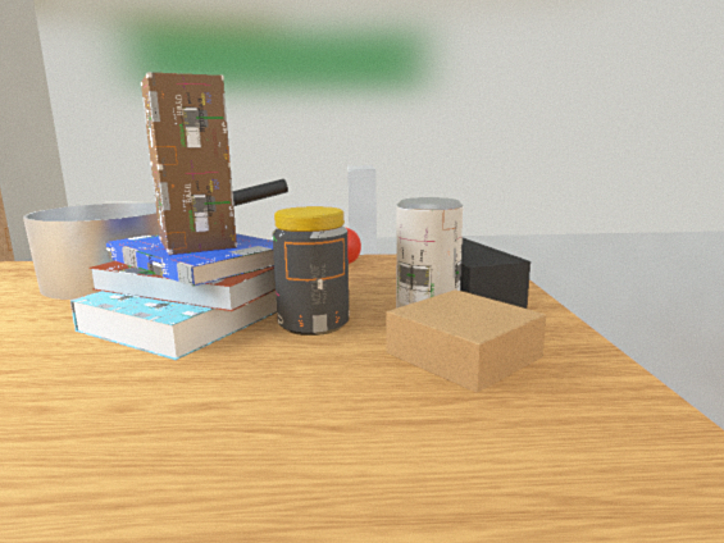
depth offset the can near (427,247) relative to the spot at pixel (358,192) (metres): -1.549
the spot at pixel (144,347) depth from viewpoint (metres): 0.457
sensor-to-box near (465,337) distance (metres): 0.372
